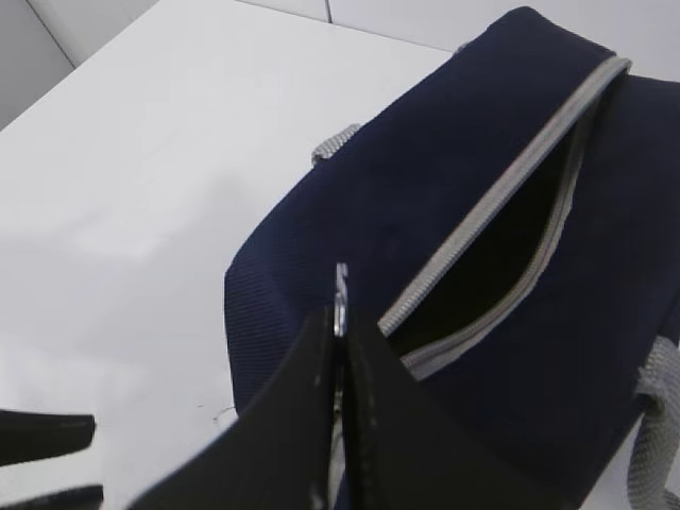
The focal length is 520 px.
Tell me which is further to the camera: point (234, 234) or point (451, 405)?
point (234, 234)

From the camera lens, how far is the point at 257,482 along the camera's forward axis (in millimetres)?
61

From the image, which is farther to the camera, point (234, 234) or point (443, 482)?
point (234, 234)

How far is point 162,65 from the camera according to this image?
621 mm

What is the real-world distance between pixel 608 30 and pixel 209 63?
16.40 inches

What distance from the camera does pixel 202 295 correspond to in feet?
1.406

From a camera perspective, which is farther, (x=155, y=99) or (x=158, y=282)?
(x=155, y=99)

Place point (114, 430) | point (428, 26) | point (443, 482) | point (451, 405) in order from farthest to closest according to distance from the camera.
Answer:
1. point (428, 26)
2. point (114, 430)
3. point (451, 405)
4. point (443, 482)

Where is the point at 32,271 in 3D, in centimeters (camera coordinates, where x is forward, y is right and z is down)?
(46.7, -27.5, 3.2)

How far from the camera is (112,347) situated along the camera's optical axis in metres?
0.414

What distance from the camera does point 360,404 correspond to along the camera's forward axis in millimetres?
81

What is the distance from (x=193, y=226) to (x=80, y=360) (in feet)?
0.463

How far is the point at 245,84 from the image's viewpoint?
1.905ft

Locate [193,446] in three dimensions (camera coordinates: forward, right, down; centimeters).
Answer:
(36.2, -10.2, 14.5)

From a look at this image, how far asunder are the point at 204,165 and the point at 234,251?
4.53 inches

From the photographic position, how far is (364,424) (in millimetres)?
75

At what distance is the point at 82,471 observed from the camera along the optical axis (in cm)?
36.5

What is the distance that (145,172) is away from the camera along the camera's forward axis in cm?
52.1

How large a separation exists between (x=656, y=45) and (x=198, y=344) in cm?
45.7

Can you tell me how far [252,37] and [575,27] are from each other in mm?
357

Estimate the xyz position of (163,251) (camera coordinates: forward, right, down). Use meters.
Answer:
(0.461, -0.158, 0.014)

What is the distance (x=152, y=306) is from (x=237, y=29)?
37.9 cm

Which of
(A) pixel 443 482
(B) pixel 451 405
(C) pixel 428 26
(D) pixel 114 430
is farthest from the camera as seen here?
(C) pixel 428 26
